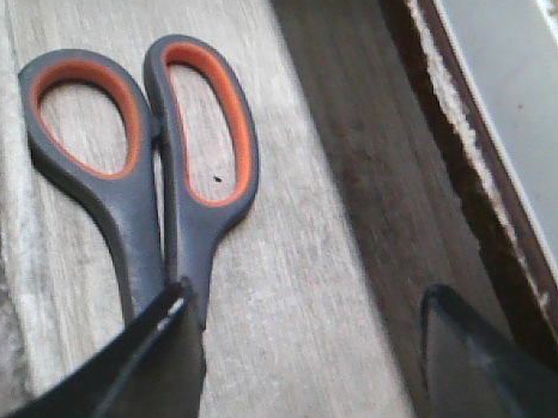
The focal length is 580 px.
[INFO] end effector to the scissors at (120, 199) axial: 6.9 cm.
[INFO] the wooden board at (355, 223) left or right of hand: Right.
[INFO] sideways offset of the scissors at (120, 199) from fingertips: Left: 6.1 cm.
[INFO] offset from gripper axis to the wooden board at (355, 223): Right: 1.5 cm and down: 3.0 cm.
